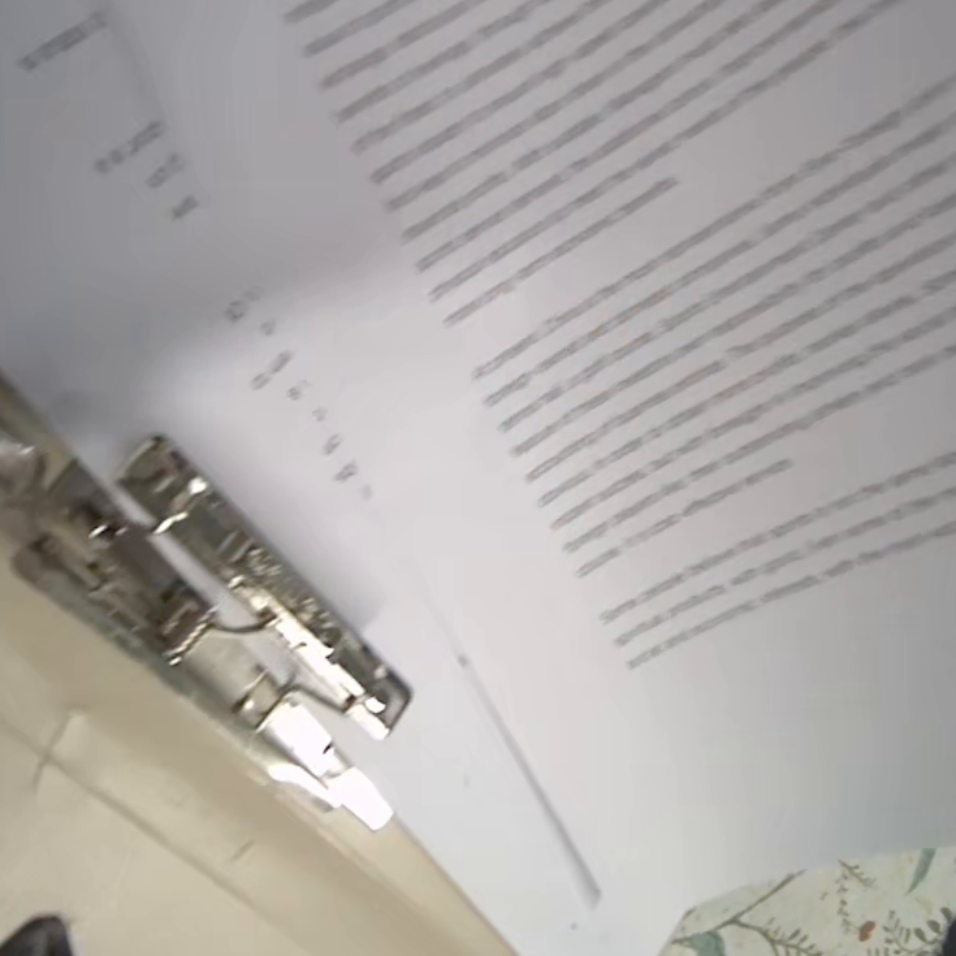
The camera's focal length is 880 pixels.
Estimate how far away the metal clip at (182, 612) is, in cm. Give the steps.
Real size ~ 3.1 cm
Opposite edges: (143, 661), (249, 529)
Size in the image = sqrt((249 - 143)**2 + (661 - 529)**2) = 169 px
Distance = focal length * real size / size in the image = 880 * 3.1 / 169 = 16.1 cm
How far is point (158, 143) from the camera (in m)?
0.16
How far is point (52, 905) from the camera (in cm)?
16.4
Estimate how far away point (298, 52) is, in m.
0.17
